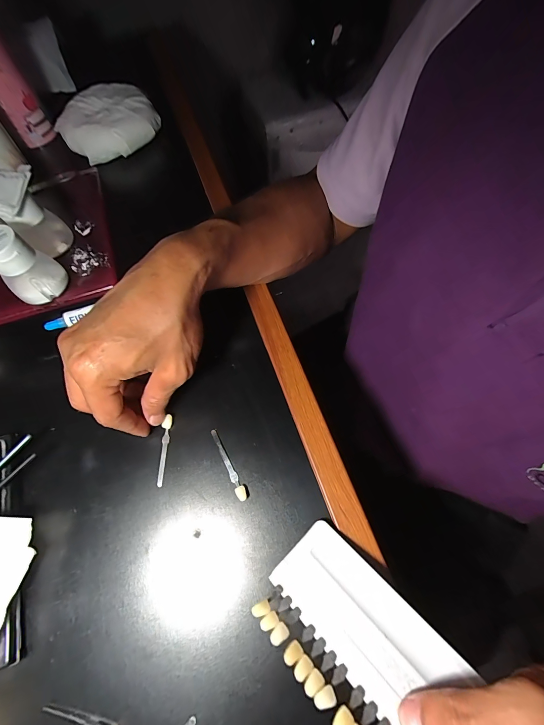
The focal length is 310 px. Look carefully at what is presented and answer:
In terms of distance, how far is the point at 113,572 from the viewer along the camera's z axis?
228 mm

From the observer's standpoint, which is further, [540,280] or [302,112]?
[302,112]

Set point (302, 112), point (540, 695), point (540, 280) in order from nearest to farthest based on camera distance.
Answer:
point (540, 695)
point (540, 280)
point (302, 112)

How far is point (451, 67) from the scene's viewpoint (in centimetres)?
19.4

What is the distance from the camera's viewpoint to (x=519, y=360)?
21.0 centimetres

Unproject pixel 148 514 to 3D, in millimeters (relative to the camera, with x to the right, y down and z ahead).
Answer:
(-96, 118, 241)

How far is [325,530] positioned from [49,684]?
20.7 centimetres

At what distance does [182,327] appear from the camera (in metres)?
0.209

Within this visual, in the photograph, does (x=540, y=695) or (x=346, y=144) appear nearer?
(x=540, y=695)

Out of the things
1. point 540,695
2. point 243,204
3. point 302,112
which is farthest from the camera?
point 302,112

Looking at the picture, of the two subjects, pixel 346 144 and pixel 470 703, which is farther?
pixel 346 144

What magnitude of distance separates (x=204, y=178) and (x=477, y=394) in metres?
0.937

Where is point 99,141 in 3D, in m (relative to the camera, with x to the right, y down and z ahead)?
(-0.216, -0.276, 0.389)

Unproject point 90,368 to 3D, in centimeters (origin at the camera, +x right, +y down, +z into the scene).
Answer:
(-11.2, 0.4, 19.3)

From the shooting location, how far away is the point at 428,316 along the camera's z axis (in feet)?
0.850

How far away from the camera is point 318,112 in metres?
0.883

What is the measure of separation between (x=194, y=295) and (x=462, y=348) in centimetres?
20.9

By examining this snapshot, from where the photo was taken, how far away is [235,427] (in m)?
0.269

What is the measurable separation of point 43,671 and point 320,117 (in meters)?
1.173

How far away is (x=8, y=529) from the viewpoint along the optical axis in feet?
0.721

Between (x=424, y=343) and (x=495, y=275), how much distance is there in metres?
0.087

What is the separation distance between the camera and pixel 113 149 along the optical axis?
39.9 centimetres

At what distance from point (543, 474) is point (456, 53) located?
29.9 cm
